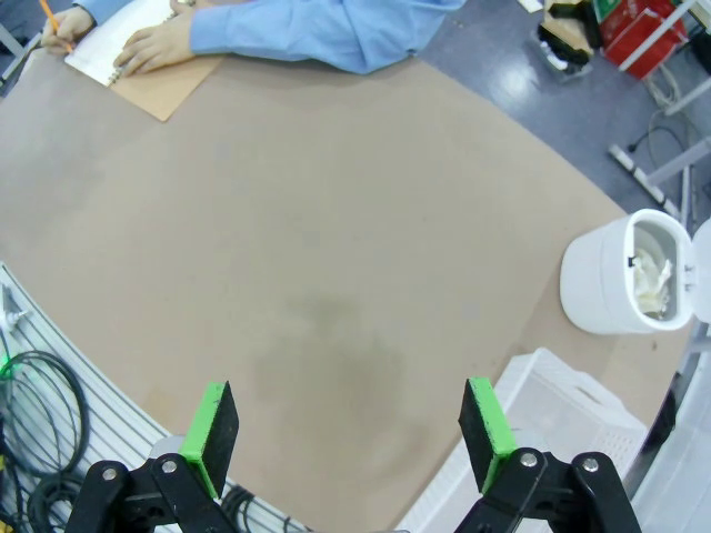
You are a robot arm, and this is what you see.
[request] how much deeper in the frame is the spot at pixel (396, 379) than the white bin at (614, 278)
[reply] Roughly 0.088 meters farther from the camera.
[request] Estimate how far from the lens the spot at pixel (171, 153) is.
[reply] Somewhere near 0.475 meters.
[request] Give me the range from the camera to the spot at pixel (664, 495).
[reply] Roughly 1.073 meters from the viewpoint.
[request] Is the separation between the spot at pixel (367, 294) and the camera under 0.3 meters?
[reply] No
